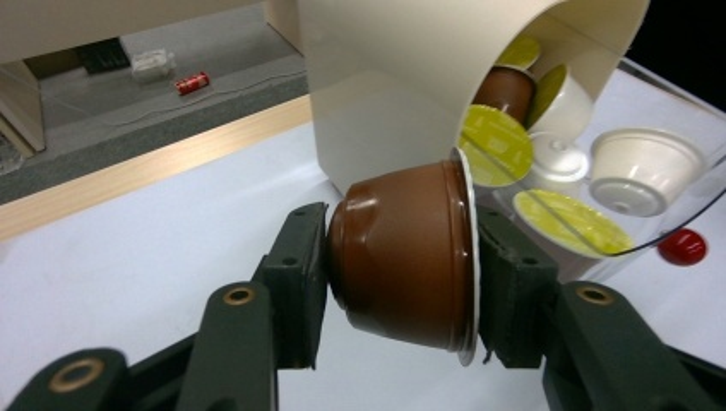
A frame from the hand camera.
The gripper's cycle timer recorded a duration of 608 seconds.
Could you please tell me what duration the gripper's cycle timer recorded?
The cycle timer recorded 608 seconds.
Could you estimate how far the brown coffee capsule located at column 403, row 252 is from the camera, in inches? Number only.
3.2
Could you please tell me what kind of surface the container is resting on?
It is resting on a white, flat tabletop with a light wooden edge.
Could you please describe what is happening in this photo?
A dark gripper is holding a capsule with a brown body and a pale rim above a white surface. Behind it, a cream-coloured container with a clear front holds more capsules, some of them white and some with yellow-green lids. A small shiny red object sits to the right, and a grey floor with a few items on it is visible in the background.
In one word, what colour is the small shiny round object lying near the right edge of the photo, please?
Red
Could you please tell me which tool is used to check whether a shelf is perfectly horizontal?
A spirit level
